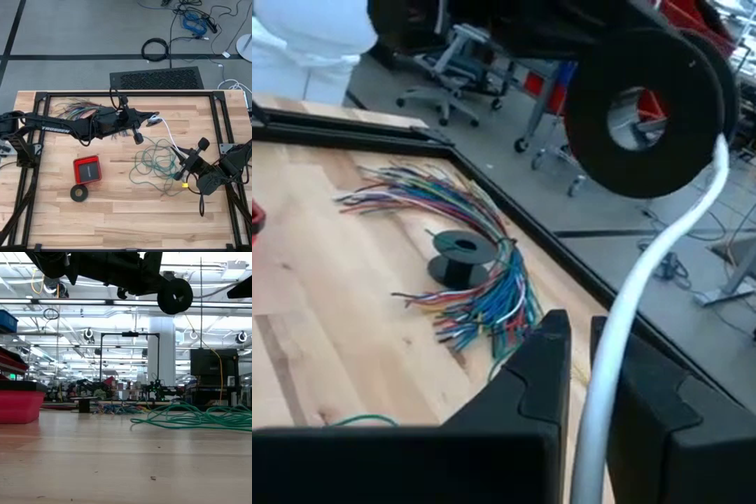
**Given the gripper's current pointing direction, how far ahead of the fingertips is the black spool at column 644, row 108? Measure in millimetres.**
approx. 109 mm

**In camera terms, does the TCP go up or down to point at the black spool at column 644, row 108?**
up

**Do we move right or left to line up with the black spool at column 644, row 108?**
right

